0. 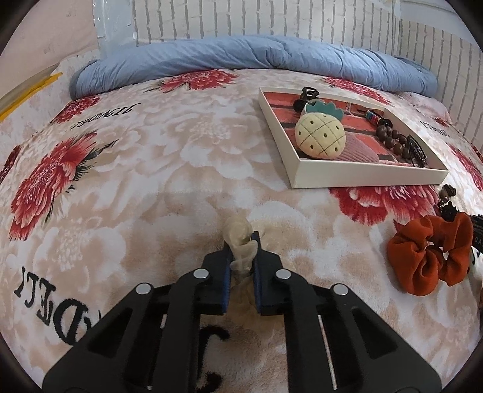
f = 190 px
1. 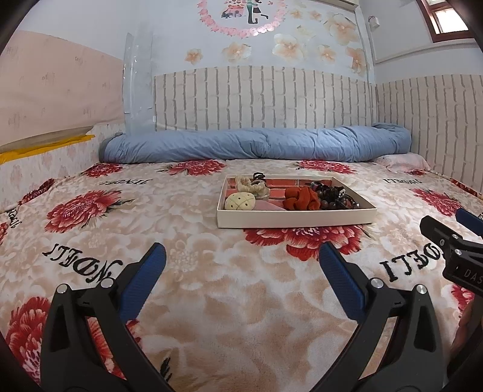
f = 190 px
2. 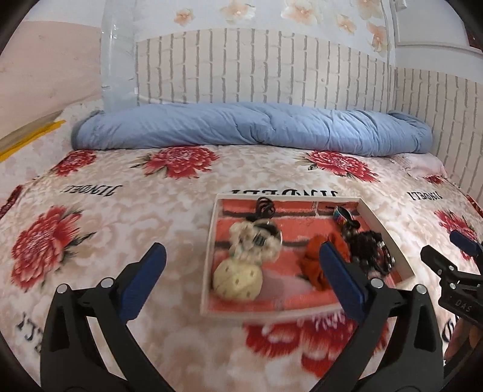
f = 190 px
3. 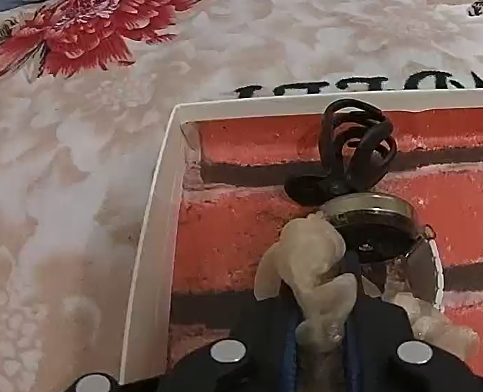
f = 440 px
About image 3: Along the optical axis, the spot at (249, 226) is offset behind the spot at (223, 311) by 3 centimetres.
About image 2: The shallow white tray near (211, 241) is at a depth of 26 centimetres.
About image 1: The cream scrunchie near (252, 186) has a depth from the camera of 38 centimetres.
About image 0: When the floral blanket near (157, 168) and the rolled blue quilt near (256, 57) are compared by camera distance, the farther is the rolled blue quilt.
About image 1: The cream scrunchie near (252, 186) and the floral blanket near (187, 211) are 15 centimetres apart.
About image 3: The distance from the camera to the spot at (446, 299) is 16 centimetres.
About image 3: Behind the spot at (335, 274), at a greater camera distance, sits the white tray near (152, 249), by 6 centimetres.
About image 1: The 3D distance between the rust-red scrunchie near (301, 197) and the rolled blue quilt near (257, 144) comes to 60 centimetres.
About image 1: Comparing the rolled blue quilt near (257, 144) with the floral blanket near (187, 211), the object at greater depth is the rolled blue quilt.
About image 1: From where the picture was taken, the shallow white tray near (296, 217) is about 32 centimetres away.
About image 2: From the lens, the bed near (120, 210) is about 35 centimetres away.
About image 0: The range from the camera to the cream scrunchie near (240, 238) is 11 centimetres.
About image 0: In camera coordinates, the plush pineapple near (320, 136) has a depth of 18 centimetres.
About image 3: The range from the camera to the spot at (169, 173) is 20 centimetres.
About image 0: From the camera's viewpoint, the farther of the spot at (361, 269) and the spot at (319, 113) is the spot at (319, 113).
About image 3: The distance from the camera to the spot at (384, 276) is 16 centimetres.
